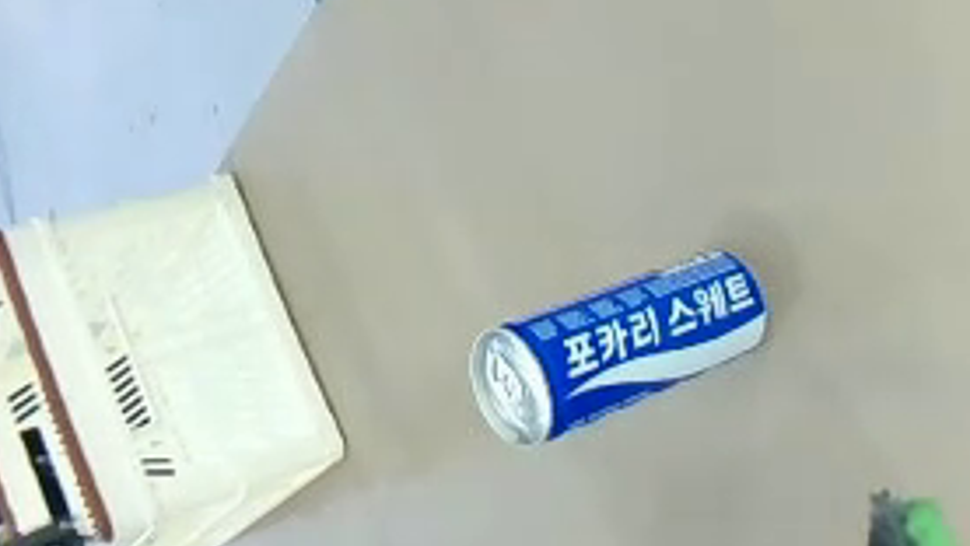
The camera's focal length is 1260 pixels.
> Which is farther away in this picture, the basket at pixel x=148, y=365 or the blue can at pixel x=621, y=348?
the basket
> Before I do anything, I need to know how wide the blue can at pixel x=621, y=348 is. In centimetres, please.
4.9 centimetres
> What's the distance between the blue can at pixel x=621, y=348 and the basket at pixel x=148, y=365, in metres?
0.509 metres
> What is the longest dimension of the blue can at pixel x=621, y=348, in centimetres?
13.9 centimetres
